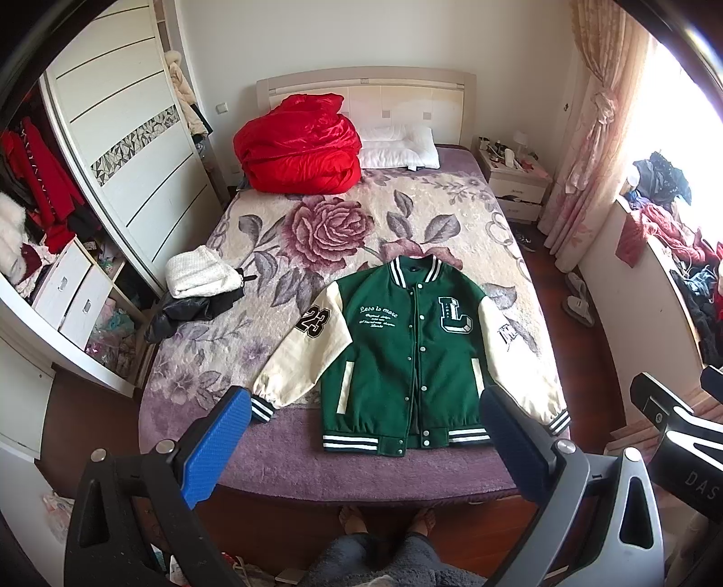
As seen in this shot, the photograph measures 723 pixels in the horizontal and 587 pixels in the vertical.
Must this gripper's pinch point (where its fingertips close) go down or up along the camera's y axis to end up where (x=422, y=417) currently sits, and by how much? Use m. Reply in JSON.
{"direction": "down", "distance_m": 0.249}

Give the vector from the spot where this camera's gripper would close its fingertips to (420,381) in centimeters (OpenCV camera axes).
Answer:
(15.5, 16.6, 58.3)

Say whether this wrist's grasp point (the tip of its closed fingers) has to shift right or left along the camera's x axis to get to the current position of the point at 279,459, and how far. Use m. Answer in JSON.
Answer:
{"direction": "left", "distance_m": 0.223}

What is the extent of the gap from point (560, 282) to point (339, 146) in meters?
1.500

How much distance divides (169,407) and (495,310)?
1.109 m

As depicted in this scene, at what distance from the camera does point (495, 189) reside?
1.520 m

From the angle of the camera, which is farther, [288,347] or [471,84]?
[471,84]

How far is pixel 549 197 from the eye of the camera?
1.479 metres

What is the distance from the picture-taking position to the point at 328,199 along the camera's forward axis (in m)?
1.250

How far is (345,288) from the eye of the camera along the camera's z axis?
3.032ft

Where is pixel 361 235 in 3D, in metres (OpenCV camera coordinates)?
(-0.006, -0.287, 1.103)

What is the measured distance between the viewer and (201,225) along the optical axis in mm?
1704

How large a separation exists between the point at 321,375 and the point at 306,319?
205mm

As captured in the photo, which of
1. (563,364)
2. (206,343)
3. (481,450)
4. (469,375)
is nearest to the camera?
(481,450)

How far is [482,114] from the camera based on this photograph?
4.539 feet

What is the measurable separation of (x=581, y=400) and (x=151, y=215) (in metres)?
2.526

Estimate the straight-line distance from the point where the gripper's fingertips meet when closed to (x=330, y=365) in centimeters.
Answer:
65.7

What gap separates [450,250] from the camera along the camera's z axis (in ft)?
3.361

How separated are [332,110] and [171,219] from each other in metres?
1.166

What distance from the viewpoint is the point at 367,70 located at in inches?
47.11

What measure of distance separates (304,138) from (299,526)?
1654mm

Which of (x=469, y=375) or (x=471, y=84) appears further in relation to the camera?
(x=471, y=84)

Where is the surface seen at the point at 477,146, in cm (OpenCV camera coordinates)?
(79.4, -110.5, 157.1)

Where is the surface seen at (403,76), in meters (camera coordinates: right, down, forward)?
(0.240, -1.364, 1.210)

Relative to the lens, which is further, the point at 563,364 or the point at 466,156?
the point at 466,156

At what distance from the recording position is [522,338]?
2.580ft

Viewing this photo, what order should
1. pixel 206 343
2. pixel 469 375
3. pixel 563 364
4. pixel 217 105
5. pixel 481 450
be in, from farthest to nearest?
pixel 217 105 > pixel 563 364 > pixel 206 343 > pixel 469 375 > pixel 481 450
